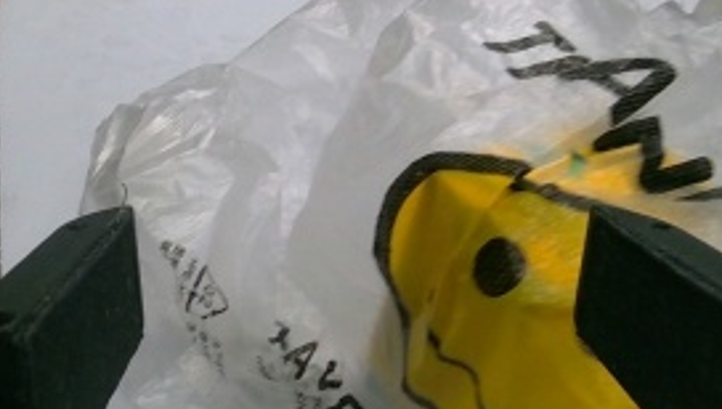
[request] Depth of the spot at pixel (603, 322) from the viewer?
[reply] 0.092 meters
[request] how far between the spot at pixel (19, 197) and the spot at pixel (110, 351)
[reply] 0.202 meters
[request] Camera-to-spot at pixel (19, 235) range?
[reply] 0.232 meters
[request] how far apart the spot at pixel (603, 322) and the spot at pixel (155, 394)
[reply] 0.147 meters
